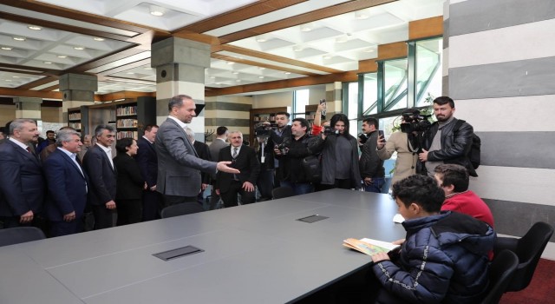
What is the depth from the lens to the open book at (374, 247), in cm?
195.4
